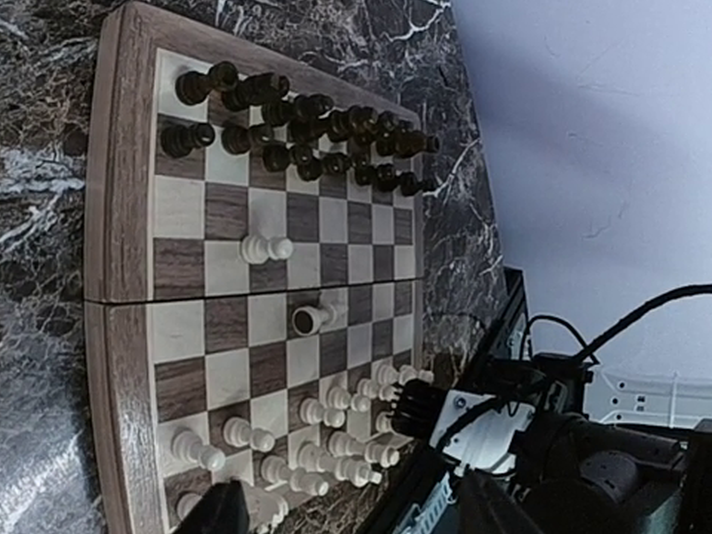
sensor-to-point <83, 310> distance (centimetres) = 21.6
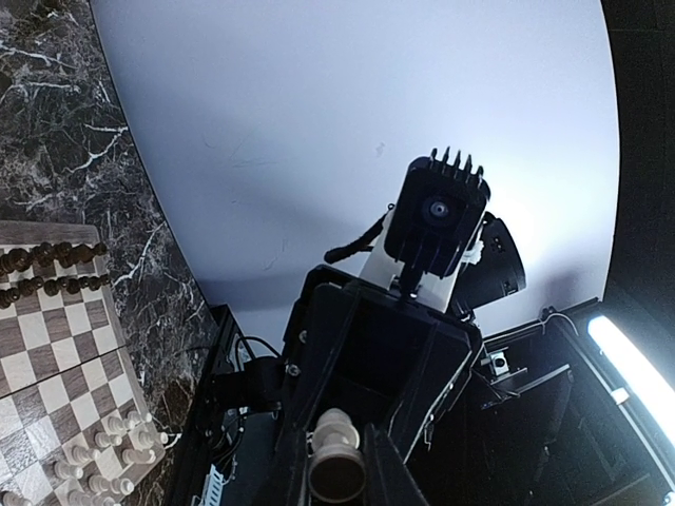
sensor-to-point <165, 83> distance (centimetres) = 54.4
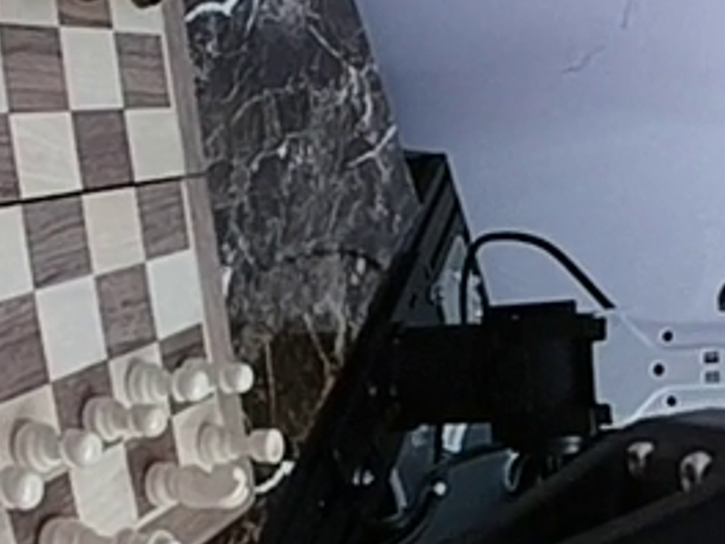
sensor-to-point <396, 413> distance (centimetres) = 57.5
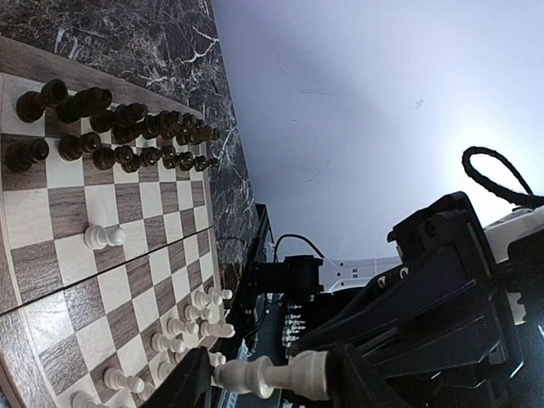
sensor-to-point <481, 379> distance (centimetres) = 10.3
